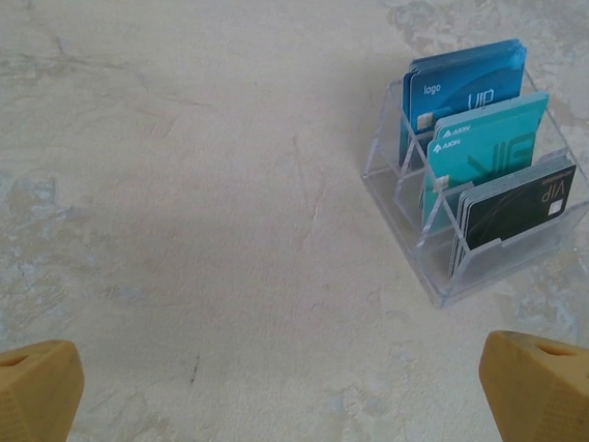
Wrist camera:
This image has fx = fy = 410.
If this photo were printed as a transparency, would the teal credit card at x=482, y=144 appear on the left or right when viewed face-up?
Right
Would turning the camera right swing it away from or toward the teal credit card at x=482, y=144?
Toward
